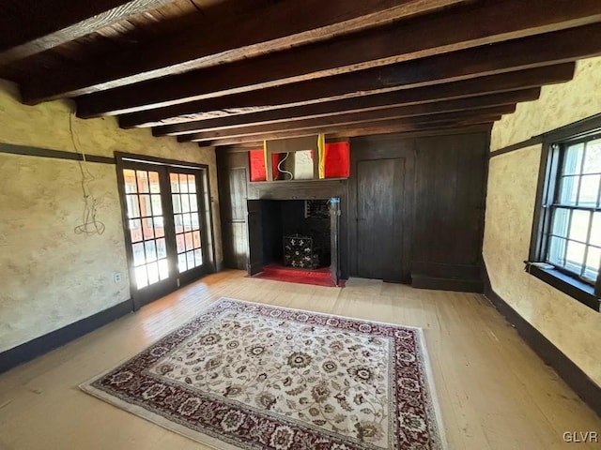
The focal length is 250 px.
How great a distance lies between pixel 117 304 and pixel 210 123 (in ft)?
8.57

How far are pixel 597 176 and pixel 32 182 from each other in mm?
4977

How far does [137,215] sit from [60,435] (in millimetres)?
2541

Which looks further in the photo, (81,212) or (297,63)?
(81,212)

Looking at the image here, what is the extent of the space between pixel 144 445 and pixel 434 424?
6.11ft

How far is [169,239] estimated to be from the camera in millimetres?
4043

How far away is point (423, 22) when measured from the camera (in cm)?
152

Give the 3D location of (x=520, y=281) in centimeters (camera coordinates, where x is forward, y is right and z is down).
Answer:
(272, 241, 62)

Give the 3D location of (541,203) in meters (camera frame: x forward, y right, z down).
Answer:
(2.42, 2.35, -0.21)

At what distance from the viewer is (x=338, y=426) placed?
165cm

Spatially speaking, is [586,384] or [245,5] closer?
[245,5]

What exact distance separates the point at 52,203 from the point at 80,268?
0.76m

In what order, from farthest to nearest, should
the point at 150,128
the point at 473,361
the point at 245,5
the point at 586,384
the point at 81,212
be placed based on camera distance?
1. the point at 150,128
2. the point at 81,212
3. the point at 473,361
4. the point at 586,384
5. the point at 245,5

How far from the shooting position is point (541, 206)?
2428mm

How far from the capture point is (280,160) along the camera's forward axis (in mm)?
4527

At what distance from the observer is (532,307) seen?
2488mm

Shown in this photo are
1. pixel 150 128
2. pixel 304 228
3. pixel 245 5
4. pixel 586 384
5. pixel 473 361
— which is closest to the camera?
pixel 245 5

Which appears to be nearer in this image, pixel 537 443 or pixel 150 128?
pixel 537 443

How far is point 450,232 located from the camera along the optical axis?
384cm

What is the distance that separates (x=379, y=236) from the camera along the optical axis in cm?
421

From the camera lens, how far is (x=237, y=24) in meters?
1.52

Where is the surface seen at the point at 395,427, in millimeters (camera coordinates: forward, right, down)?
(1632, 625, 1334)

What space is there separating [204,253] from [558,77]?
5.22 metres
